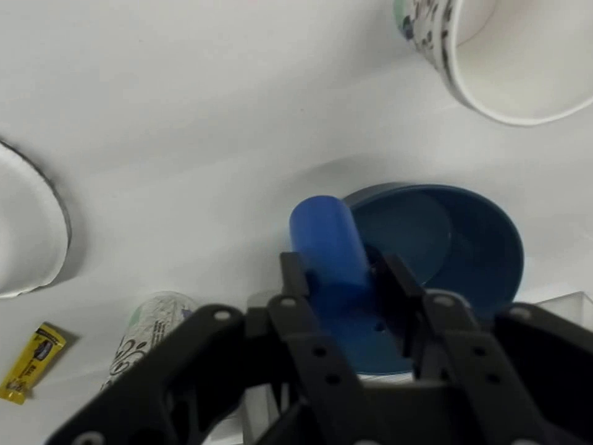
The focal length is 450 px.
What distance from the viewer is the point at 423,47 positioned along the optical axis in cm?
22.8

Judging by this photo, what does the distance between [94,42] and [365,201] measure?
0.665 feet

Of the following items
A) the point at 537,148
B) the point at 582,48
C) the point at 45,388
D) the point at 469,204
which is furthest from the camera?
the point at 45,388

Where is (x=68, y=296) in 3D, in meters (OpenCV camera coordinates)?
(-0.199, 0.065, 0.382)

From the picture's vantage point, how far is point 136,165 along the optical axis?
32.8 centimetres

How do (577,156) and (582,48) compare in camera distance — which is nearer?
(582,48)

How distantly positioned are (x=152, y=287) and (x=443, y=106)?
0.28 metres

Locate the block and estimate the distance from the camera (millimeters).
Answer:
(325, 228), 185 millimeters

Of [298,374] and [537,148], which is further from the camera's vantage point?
[537,148]

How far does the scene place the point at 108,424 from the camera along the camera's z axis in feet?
0.27

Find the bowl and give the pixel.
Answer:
(493, 246)

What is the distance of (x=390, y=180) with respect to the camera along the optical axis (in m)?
0.36

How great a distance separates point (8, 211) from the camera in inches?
11.69

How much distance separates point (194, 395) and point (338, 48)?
0.26 m

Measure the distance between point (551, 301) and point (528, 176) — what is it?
0.15 m

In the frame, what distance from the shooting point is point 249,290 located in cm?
40.5

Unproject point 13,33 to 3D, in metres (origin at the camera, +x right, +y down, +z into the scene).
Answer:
(-0.178, -0.120, 0.274)

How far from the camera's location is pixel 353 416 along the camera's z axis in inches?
3.05

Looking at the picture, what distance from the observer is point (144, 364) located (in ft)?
0.32
